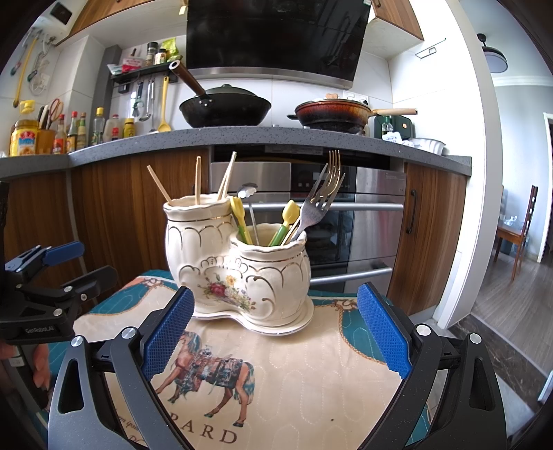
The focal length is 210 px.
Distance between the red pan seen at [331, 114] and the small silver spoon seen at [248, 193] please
About 0.612 meters.
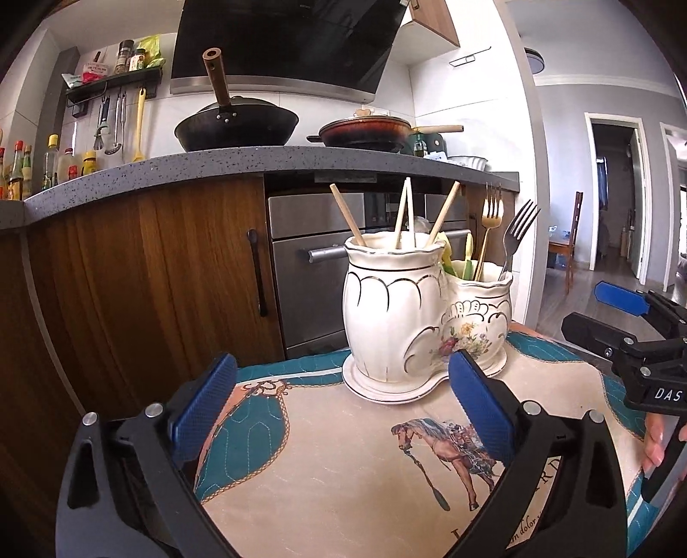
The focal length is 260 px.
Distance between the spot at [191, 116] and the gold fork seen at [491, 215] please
About 0.657 meters.
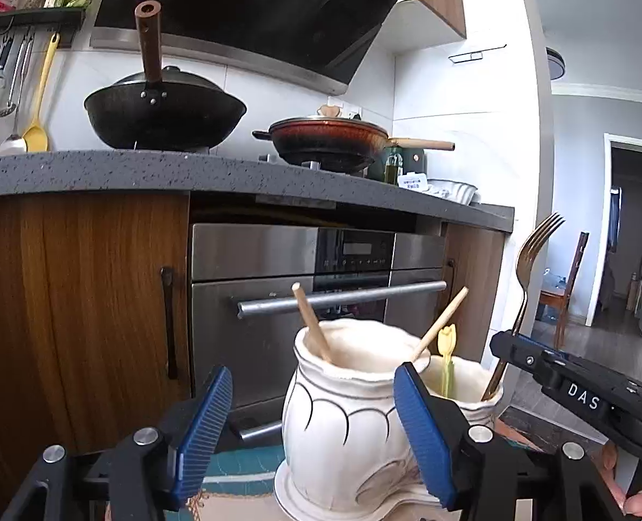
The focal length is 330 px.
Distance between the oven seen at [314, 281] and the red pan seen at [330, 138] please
About 0.403 meters.
